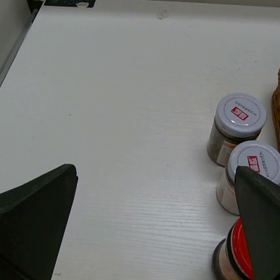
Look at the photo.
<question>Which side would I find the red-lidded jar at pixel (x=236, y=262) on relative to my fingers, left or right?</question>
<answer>Right.</answer>
